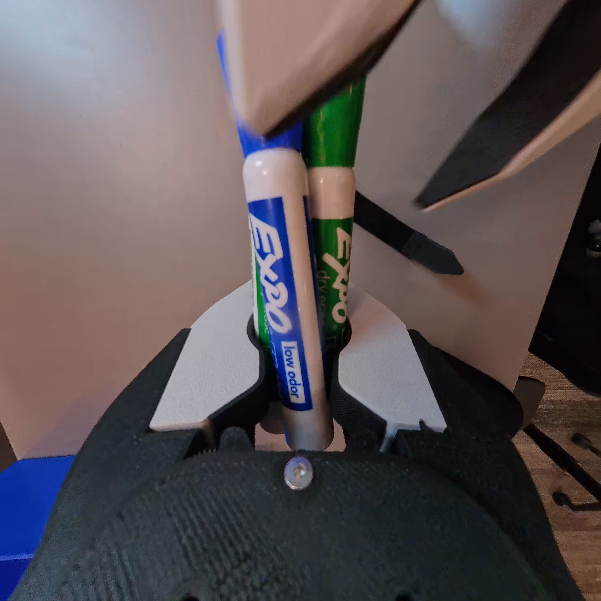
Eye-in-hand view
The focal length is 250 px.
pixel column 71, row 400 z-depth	271mm.
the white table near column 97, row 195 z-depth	206mm.
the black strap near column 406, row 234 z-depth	216mm.
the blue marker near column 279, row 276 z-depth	68mm.
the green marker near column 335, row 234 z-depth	76mm.
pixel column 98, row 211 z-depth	211mm.
